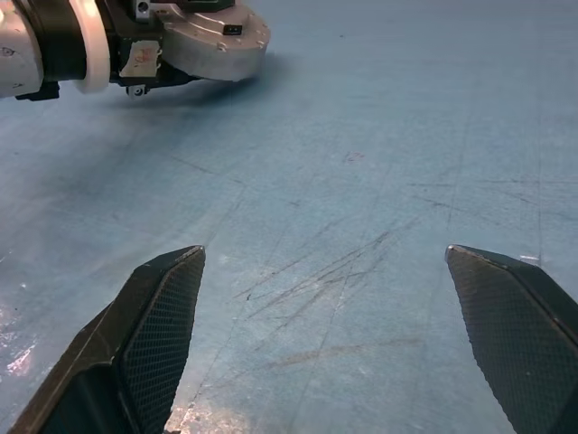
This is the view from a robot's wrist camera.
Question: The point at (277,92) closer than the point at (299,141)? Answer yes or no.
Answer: No

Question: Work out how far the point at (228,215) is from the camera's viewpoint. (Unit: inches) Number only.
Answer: 7.7

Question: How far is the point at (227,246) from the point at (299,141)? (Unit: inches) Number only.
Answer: 3.5

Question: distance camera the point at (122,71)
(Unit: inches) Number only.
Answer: 9.1

